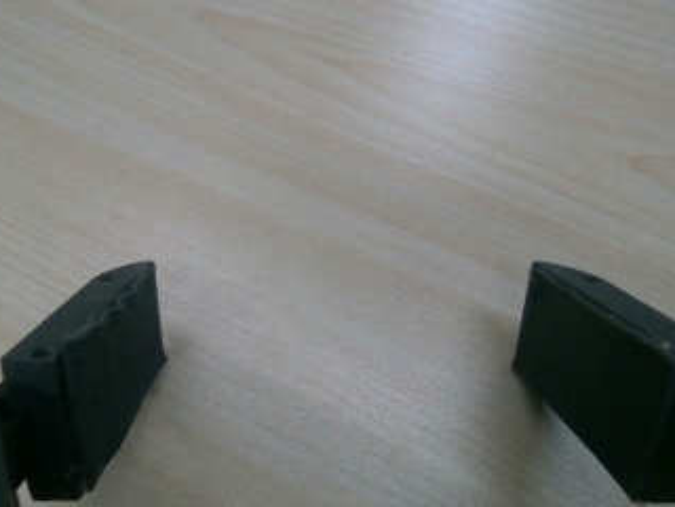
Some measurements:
depth to the spot at pixel (241,87) = 14.2 cm
depth to the spot at pixel (376,254) = 11.8 cm
depth to the spot at pixel (171,330) = 10.4 cm
depth to the spot at pixel (496,237) = 12.3 cm
depth to the spot at pixel (334,429) = 9.7 cm
depth to the spot at pixel (161,448) = 9.2 cm
range to the spot at pixel (98,125) = 13.1 cm
dist the spot at pixel (376,254) to the spot at pixel (161,448) = 6.6 cm
